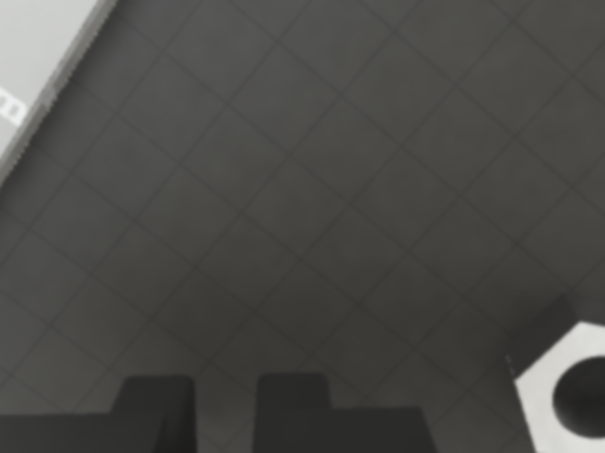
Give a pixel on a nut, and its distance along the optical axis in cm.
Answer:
(604,415), 16.3 cm

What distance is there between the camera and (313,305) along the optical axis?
0.17 m

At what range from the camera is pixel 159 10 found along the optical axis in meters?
0.15

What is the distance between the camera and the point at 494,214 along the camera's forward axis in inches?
6.28

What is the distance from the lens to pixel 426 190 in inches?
6.26

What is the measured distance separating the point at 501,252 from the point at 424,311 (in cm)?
1.7

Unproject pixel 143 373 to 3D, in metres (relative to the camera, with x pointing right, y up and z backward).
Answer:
(-0.030, -0.028, -0.174)

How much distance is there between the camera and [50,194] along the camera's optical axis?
16.3 cm

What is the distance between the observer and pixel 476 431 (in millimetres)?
173

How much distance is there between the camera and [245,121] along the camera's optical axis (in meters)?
0.16

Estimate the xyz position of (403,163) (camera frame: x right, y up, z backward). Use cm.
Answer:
(1.7, 1.1, -15.8)

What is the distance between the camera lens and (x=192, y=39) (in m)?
0.15
